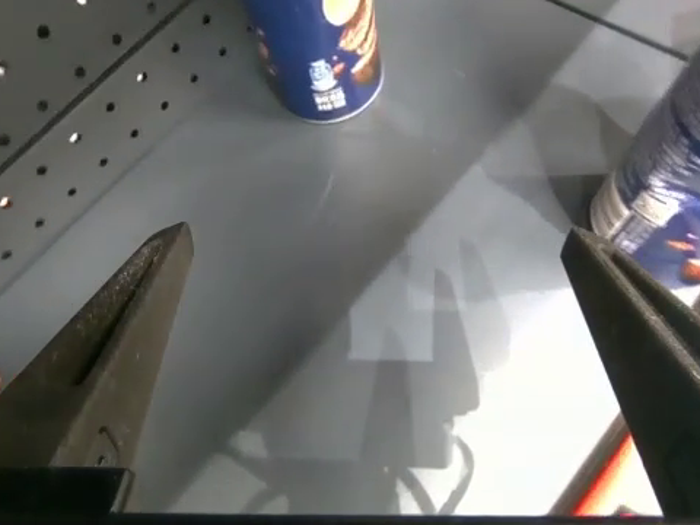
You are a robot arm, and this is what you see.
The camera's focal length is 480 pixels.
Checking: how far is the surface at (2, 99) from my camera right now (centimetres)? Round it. 21
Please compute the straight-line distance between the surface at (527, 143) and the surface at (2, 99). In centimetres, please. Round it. 26
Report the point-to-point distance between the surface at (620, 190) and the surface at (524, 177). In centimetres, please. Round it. 6
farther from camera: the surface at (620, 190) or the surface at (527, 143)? surface at (527, 143)
